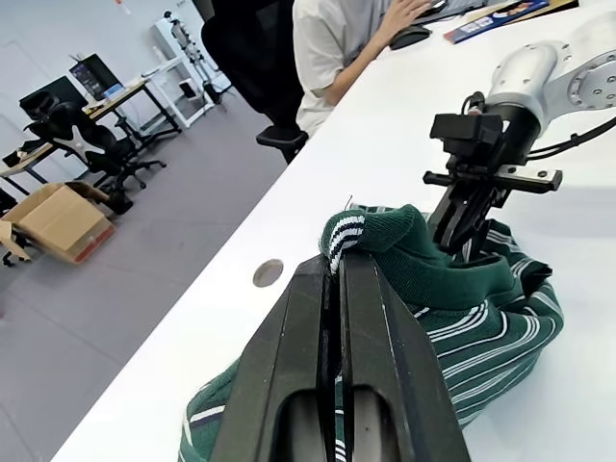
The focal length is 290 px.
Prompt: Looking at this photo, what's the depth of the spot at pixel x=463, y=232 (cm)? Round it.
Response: 24

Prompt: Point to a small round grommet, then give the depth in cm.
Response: x=268, y=272, 43 cm

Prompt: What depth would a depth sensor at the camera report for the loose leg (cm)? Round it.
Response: No loose leg in view.

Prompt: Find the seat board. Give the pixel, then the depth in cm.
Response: Not in the image.

